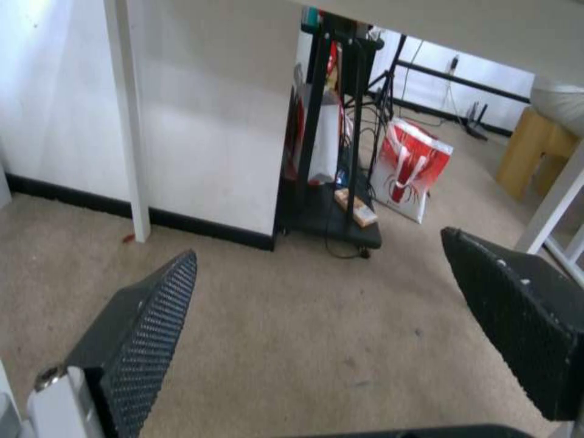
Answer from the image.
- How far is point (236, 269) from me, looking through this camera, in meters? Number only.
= 0.970
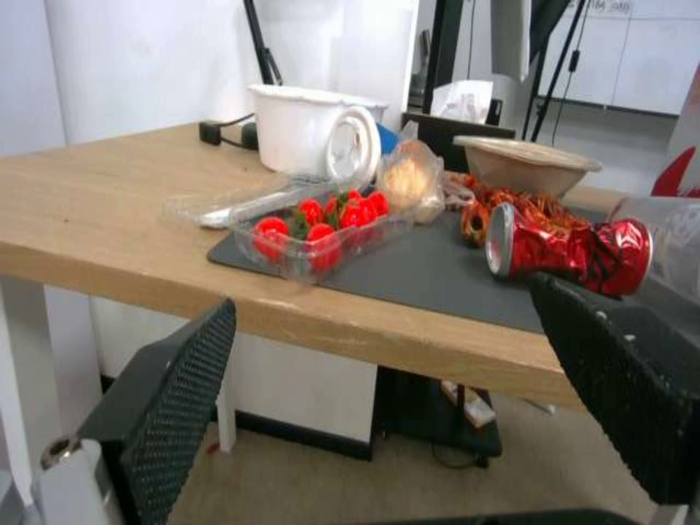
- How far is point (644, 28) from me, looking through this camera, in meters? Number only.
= 2.104
